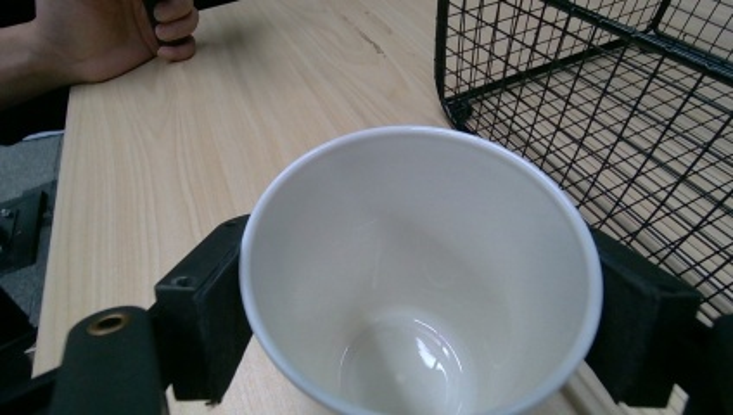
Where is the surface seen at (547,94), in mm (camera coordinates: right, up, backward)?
(131, 82, -270)

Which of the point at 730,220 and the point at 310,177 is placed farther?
the point at 730,220

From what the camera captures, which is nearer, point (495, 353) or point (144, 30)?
point (495, 353)

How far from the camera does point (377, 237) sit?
0.339 feet

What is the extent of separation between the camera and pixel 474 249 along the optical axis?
0.318ft

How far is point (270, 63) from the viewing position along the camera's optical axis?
33.4cm

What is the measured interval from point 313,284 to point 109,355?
0.048 meters

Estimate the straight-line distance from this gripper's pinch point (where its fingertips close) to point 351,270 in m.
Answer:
0.018

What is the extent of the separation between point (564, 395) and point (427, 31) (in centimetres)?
31.2

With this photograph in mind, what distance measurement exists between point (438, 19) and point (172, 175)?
196 millimetres

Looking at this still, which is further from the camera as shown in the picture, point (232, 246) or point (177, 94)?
point (177, 94)

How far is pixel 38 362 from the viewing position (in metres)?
0.174

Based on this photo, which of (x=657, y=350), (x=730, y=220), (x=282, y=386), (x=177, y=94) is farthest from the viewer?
(x=177, y=94)

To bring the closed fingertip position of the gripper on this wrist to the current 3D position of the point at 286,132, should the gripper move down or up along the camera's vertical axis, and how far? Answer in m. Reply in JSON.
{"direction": "up", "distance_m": 0.060}

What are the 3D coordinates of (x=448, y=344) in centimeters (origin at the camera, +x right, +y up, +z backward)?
(2.6, -4.4, -11.9)

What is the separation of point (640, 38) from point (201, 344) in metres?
0.155

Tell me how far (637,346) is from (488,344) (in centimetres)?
4.2

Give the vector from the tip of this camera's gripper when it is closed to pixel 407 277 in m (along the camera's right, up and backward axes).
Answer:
(0.004, -0.015, -0.003)

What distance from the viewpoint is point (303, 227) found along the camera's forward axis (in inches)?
3.47

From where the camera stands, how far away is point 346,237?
0.325 feet

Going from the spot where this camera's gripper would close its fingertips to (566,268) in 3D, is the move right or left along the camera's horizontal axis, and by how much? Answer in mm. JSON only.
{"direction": "right", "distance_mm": 30}

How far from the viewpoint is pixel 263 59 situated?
34.0cm

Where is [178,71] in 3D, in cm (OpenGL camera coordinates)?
(-16.9, 12.2, -33.8)

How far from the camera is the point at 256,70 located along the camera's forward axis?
0.329m

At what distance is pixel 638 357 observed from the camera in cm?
6.1

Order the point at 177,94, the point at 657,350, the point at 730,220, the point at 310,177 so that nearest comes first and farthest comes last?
the point at 657,350 → the point at 310,177 → the point at 730,220 → the point at 177,94

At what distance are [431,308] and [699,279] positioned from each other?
0.466ft
